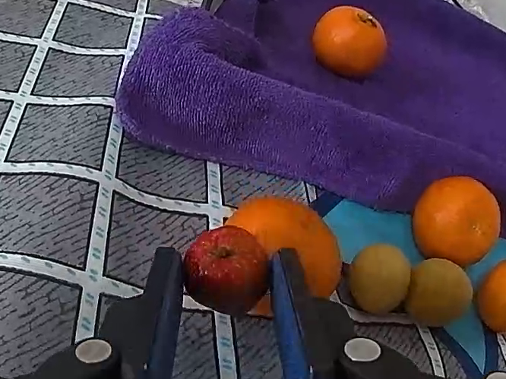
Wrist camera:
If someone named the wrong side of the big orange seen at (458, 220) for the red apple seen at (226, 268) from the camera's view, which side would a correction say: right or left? left
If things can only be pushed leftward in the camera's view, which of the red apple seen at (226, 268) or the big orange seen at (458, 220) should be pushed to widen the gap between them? the red apple
